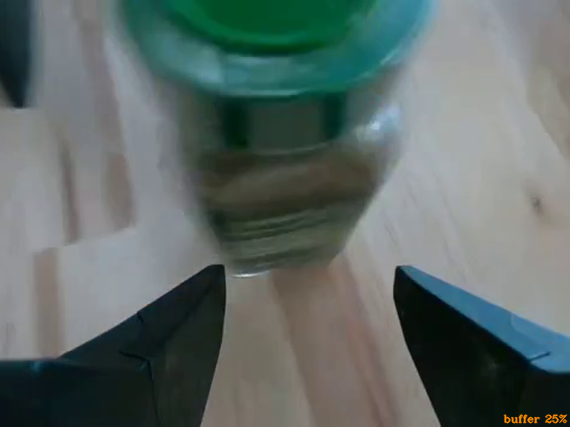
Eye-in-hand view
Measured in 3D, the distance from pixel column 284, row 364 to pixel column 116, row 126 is 122 mm.
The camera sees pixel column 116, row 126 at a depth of 167 mm.
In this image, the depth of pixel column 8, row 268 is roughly 145 mm.
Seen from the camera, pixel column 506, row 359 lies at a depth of 63 mm.
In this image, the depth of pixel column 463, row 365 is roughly 74 mm.
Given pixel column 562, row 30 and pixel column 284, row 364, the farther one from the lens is pixel column 562, row 30.
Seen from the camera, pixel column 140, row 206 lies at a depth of 155 mm.
